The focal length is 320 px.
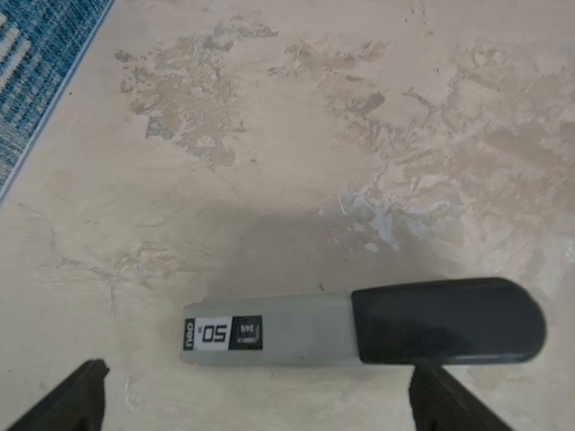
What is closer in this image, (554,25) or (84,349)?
(84,349)

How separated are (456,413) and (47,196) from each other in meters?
0.266

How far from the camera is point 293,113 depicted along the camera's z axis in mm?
224

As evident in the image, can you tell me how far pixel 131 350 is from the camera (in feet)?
0.601

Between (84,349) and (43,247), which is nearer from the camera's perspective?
(84,349)

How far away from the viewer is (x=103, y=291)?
195 millimetres

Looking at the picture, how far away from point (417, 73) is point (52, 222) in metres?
0.274

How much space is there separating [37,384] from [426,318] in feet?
0.698

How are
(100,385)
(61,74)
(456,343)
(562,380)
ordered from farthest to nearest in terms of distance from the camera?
(61,74) > (562,380) > (456,343) > (100,385)

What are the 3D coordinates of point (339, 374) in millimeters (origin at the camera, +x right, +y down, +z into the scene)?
(26, 77, 173)

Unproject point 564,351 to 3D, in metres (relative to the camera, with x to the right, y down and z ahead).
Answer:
(0.135, 0.062, 0.170)

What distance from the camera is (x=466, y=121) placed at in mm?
212

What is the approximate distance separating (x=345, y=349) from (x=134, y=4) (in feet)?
1.055

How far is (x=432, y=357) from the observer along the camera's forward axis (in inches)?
4.87

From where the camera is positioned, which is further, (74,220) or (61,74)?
(61,74)

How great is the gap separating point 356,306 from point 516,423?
10.0cm

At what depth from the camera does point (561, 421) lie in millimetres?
162

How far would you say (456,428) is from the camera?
79 millimetres

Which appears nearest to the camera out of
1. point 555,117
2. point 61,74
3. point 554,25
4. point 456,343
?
point 456,343

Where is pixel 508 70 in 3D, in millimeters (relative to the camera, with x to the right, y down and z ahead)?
(148, -92, 221)

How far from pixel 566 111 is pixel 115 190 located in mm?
299

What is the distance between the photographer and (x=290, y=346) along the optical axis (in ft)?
0.452

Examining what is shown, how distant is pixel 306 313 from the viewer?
14.0 centimetres
